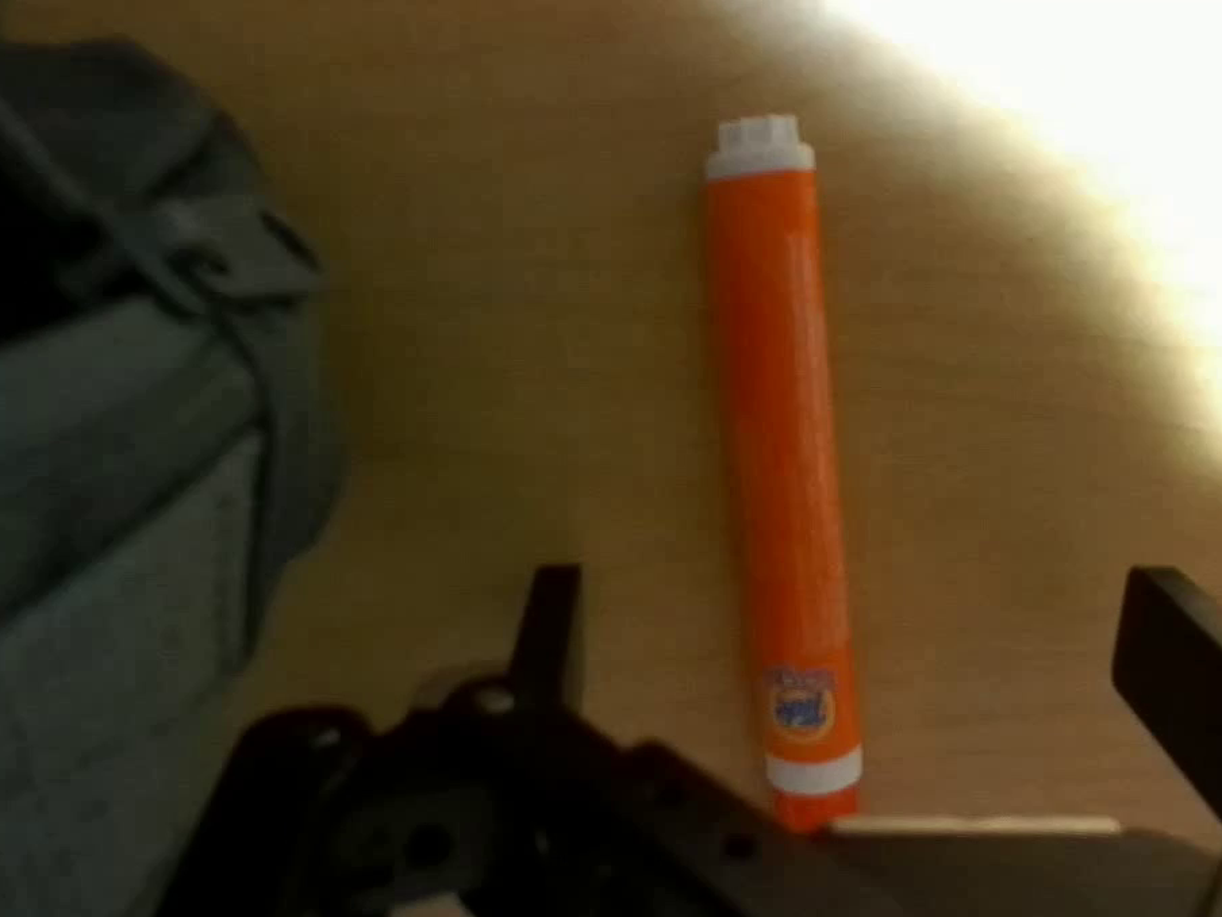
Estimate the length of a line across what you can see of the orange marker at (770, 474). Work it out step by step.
Actual size ≈ 1.7 cm
Endpoints: (727, 478), (836, 469)
Apparent size = sqrt((836 - 727)^2 + (478 - 469)^2) = 109 px
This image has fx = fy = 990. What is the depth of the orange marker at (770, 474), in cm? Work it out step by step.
Depth = focal length * actual size / apparent size = 990 * 1.7 / 109 = 15.4 cm
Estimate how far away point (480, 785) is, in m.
0.108
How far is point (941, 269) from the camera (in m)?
0.159
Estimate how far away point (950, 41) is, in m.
0.151
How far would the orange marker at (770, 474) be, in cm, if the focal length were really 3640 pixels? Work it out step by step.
Depth = focal length * actual size / apparent size = 3640 * 1.7 / 109 = 56.8 cm
